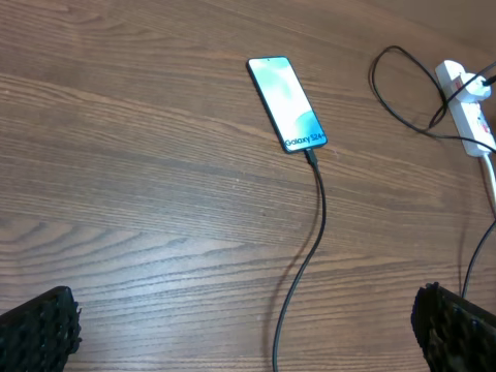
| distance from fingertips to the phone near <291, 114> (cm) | 42.1 |
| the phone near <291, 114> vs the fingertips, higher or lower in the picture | higher |
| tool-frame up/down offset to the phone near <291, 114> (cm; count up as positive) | -4.7 |
